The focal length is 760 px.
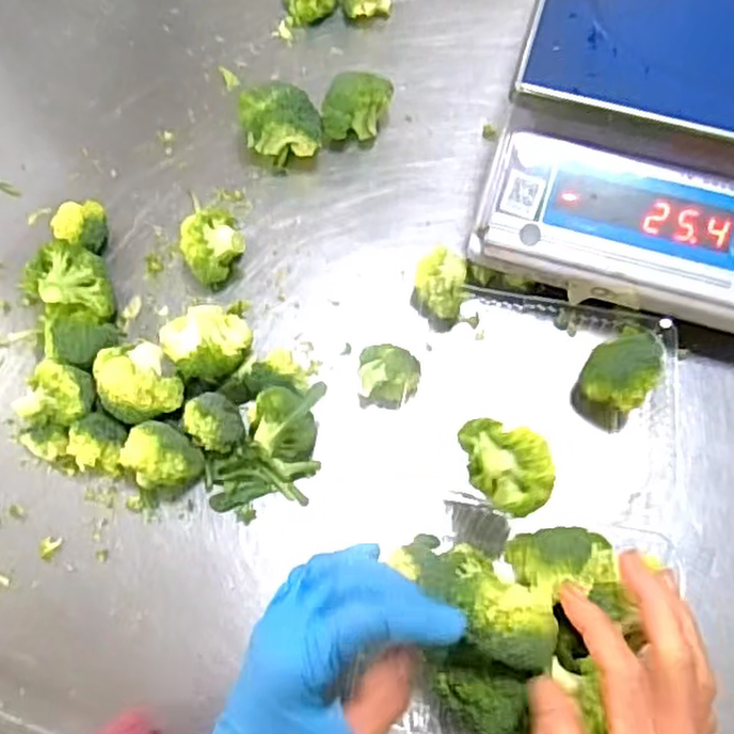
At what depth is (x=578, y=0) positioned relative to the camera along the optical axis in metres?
0.518

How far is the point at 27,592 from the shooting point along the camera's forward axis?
0.481 meters

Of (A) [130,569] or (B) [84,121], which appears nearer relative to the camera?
(A) [130,569]

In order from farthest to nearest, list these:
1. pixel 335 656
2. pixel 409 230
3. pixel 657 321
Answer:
pixel 409 230, pixel 657 321, pixel 335 656

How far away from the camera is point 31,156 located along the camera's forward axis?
609 millimetres

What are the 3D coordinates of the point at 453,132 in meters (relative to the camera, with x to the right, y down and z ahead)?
(0.070, -0.189, 0.610)

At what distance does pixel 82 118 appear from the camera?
623 millimetres

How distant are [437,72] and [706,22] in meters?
0.210

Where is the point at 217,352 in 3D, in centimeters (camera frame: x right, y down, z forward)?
(-9.9, -1.0, 50.2)

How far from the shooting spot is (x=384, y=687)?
360mm

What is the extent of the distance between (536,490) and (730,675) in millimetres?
185

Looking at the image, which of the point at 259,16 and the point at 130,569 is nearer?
the point at 130,569

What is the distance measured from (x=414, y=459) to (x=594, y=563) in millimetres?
145

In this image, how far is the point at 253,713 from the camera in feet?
1.131

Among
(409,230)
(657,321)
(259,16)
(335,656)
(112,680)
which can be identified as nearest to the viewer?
(335,656)

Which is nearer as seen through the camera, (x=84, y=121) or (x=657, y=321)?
(x=657, y=321)

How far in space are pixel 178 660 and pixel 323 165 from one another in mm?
379

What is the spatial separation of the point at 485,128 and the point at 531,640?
0.396 metres

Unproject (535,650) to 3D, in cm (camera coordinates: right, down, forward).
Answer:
(8.4, 14.2, 38.0)

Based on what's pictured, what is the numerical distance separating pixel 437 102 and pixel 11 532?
0.456 m

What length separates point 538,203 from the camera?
1.696ft

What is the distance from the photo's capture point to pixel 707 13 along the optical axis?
52.3 centimetres

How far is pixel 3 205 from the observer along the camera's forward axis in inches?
23.09
